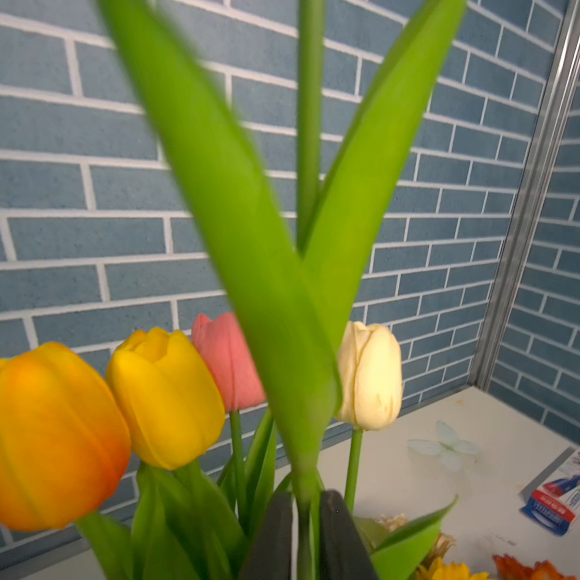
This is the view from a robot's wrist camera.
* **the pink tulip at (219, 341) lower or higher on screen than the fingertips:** Higher.
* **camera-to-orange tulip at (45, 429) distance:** 0.083 metres.
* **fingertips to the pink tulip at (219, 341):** 0.063 metres.
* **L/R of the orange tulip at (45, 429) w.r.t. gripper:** Left.
